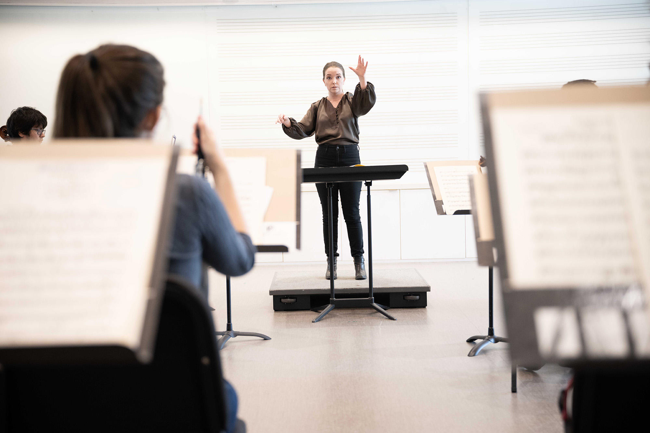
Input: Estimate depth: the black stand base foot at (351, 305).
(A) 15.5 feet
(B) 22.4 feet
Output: (A) 15.5 feet
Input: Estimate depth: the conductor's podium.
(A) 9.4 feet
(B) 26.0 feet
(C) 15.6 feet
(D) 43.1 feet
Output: (C) 15.6 feet
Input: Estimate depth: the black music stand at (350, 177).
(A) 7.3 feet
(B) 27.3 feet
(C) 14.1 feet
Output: (C) 14.1 feet
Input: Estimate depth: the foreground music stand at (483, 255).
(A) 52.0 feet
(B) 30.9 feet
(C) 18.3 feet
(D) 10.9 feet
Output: (D) 10.9 feet
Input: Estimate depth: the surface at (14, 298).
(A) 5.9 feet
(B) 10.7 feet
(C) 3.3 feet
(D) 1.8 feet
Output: (A) 5.9 feet
